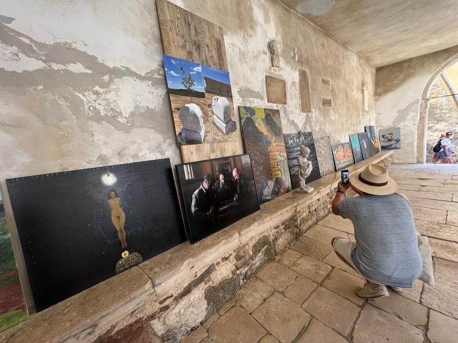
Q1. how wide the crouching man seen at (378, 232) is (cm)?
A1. 55.4 cm.

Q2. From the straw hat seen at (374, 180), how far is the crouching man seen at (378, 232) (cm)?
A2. 34.1 cm.

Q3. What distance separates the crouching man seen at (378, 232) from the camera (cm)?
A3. 144.1 cm.

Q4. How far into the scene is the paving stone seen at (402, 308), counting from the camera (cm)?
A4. 149.2 cm.

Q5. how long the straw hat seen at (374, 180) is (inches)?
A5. 12.7 in.

